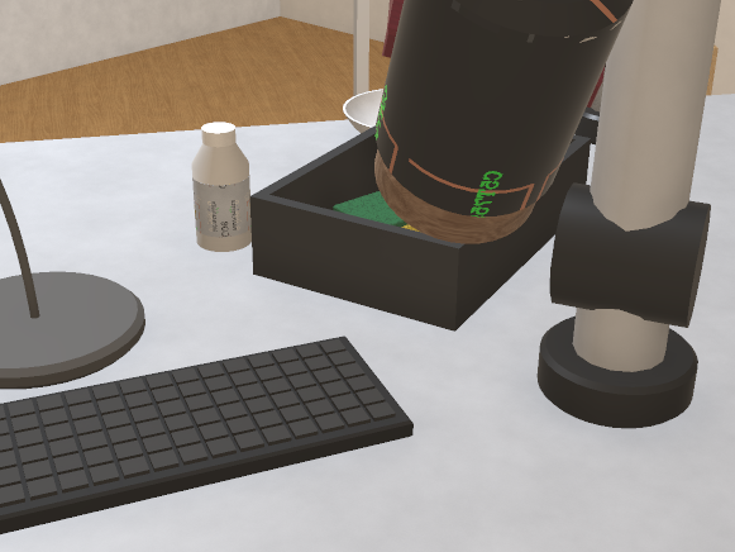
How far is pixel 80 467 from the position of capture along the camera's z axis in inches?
28.93

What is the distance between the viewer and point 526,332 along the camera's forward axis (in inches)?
36.52

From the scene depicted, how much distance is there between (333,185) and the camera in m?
1.08

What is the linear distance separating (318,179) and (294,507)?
0.40 m

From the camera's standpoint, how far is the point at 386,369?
87.5cm

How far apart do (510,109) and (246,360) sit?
56.7 centimetres

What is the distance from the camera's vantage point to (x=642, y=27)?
2.363 feet

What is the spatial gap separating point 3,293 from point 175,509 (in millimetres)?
311

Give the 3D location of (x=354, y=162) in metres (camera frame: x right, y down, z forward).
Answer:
(-0.012, -0.110, 1.107)

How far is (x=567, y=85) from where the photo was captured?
12.38 inches

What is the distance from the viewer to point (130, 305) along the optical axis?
0.93 metres

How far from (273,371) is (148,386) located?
9.0 centimetres

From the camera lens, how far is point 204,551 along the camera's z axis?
27.09 inches

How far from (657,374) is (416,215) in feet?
1.58

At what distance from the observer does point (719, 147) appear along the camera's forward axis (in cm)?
132.4

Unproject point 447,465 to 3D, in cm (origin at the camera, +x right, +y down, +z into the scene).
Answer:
(5.4, 12.8, 76.5)

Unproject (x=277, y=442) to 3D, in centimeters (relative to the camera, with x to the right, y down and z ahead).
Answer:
(-6.0, 11.1, 76.2)
